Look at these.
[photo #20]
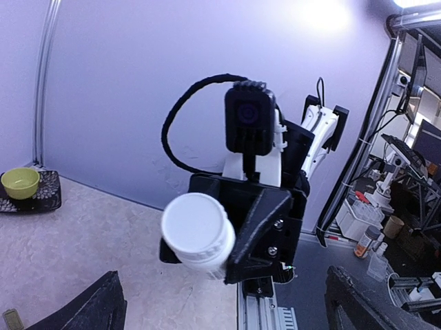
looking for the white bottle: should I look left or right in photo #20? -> right
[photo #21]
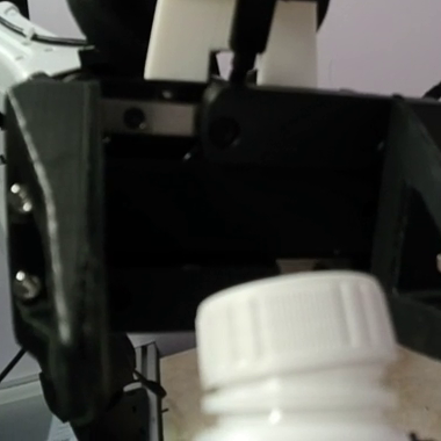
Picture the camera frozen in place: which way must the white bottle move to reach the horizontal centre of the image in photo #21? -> left
